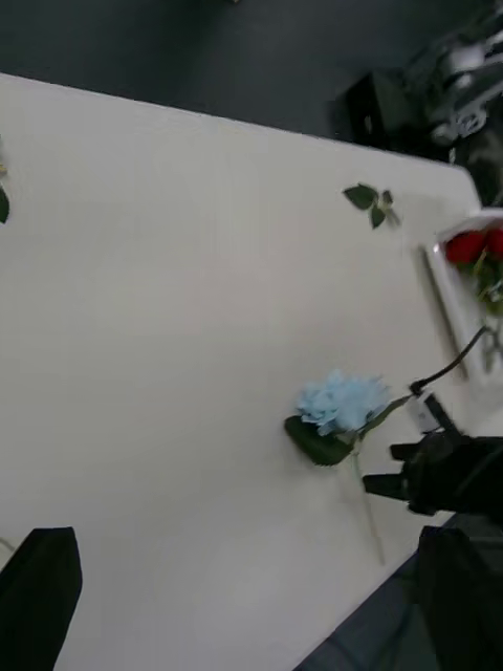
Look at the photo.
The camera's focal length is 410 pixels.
In the real world, how wide is the hydrangea?
Approximately 0.118 metres.

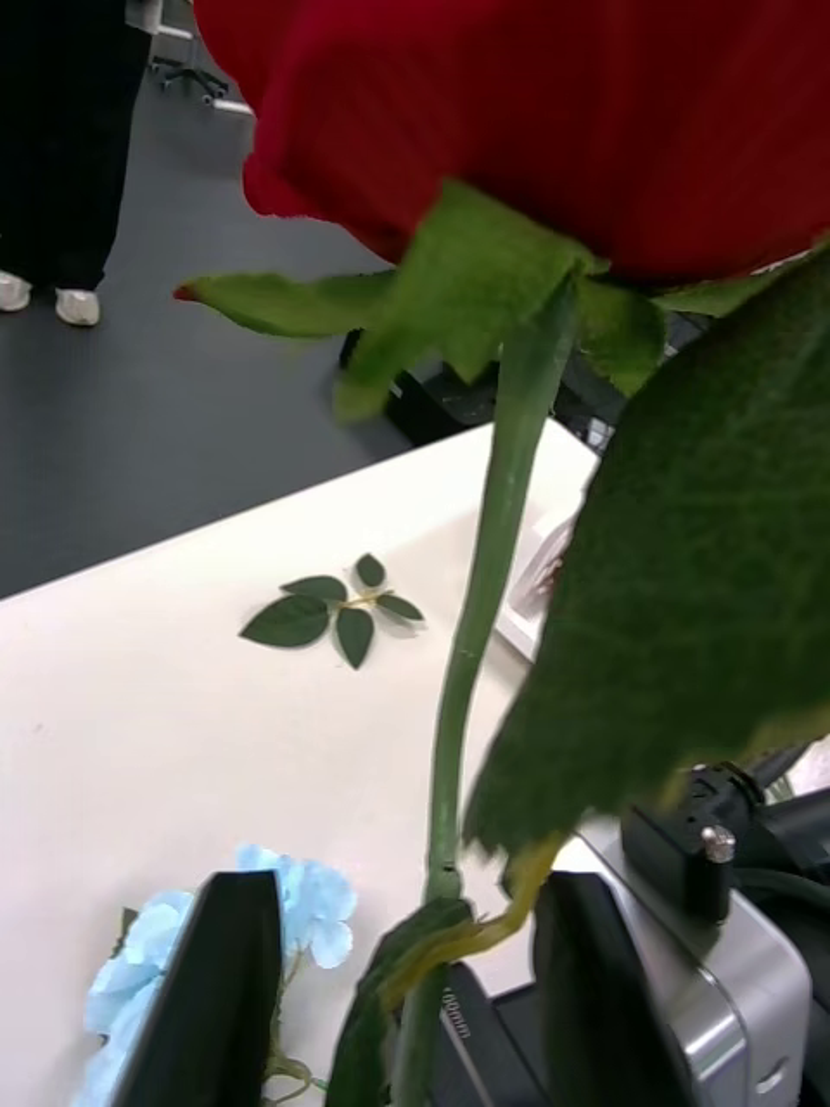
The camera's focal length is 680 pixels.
In the real world, how wide is the broad green leaf seen at (293, 620)?
Approximately 0.039 metres.

